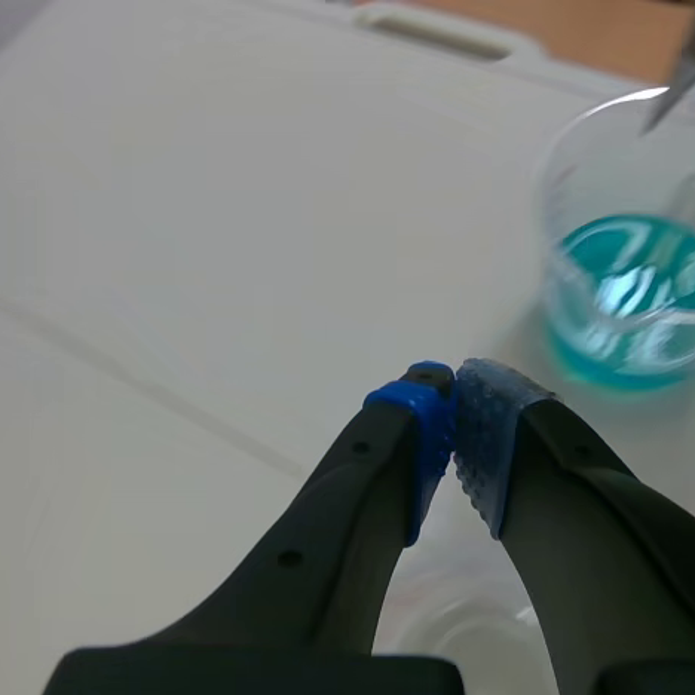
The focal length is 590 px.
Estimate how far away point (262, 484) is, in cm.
25.4
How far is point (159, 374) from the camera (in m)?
0.282
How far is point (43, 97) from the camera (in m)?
0.375
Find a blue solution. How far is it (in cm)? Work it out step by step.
Location: (649, 263)
Edge pixels: (645, 216), (645, 388)
Size in pixels = 388 - 216 = 172 px
True size: about 7.6 cm
Distance = focal length * true size / size in pixels = 590 * 7.6 / 172 = 26.1 cm
